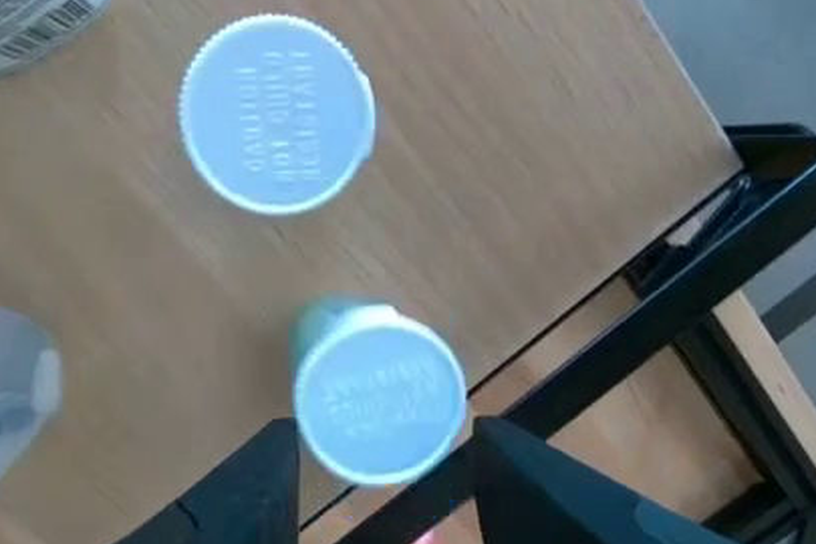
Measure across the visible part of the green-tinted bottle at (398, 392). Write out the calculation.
True size ≈ 2.7 cm
Edges: (293, 392), (466, 392)
Size in the image = 466 − 293 = 173 px
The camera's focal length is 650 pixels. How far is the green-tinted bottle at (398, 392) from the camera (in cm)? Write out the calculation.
Distance from the camera = focal length × true size / size in the image = 650 × 2.7 / 173 = 10.1 cm
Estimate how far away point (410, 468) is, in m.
0.103
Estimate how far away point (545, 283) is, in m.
0.161
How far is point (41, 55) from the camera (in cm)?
13.7
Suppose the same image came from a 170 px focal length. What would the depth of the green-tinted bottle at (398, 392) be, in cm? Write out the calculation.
Distance from the camera = focal length × true size / size in the image = 170 × 2.7 / 173 = 2.7 cm
